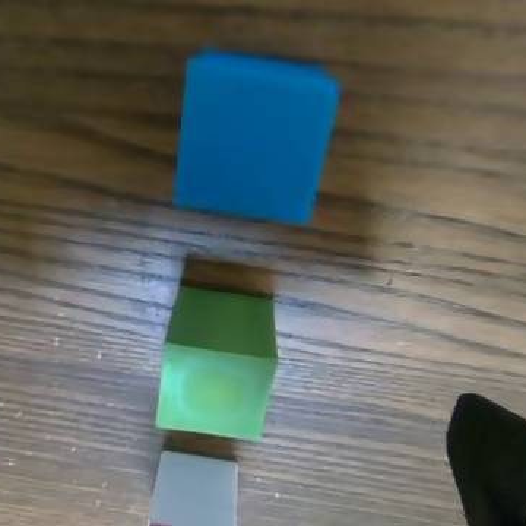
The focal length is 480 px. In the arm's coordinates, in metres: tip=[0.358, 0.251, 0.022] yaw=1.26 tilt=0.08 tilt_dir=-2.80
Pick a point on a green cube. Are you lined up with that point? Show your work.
Green cube: pixel (221, 345)
Going straight down, the gripper lands at: (221, 383)
Gap right in the image ≈ -0.001 m
Gap up in the image ≈ 0.008 m
Image right, in the arm's axes = (cos(yaw), sin(yaw)) = (cos(1.26), sin(1.26)) = (0.306, 0.952)
Image up, in the arm's axes = (-sin(yaw), cos(yaw)) = (-0.952, 0.306)
Move = gap right × image right + gap up × image up = -0.001 × (0.306, 0.952) + 0.008 × (-0.952, 0.306) = (-0.008, 0.001) m
Target = tip + move = (0.358, 0.251) + (-0.008, 0.001) = (0.350, 0.252) m
Length of the move = √((-0.008)² + 0.001²) = 0.008 m
Lined up (within 0.02 m)? 0.008 < 0.02, so yes
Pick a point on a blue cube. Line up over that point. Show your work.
Blue cube: pixel (259, 101)
Going straight down, the gripper lands at: (221, 383)
Gap right in the image ≈ 0.006 m
Gap up in the image ≈ 0.061 m
Image right, in the arm's axes = (cos(yaw), sin(yaw)) = (cos(1.26), sin(1.26)) = (0.306, 0.952)
Image up, in the arm's axes = (-sin(yaw), cos(yaw)) = (-0.952, 0.306)
Move = gap right × image right + gap up × image up = 0.006 × (0.306, 0.952) + 0.061 × (-0.952, 0.306) = (-0.056, 0.024) m
Target = tip + move = (0.358, 0.251) + (-0.056, 0.024) = (0.302, 0.275) m
Length of the move = √((-0.056)² + 0.024²) = 0.061 m
Lined up before moving (within 0.02 m)? 0.061 ≥ 0.02, so no
